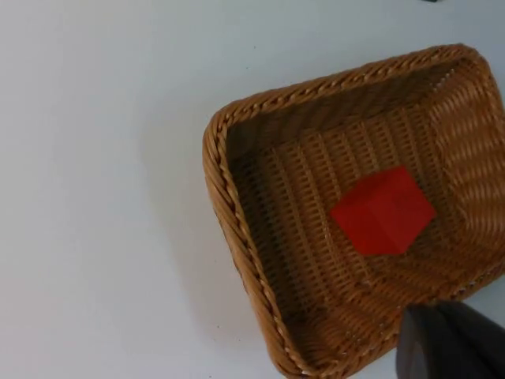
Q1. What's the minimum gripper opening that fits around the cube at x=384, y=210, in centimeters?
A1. 6.7cm

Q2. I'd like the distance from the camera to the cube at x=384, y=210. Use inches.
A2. 14.2in

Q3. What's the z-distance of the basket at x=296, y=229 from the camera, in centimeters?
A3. 38.6cm

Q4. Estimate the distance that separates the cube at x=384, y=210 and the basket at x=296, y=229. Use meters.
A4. 0.070m

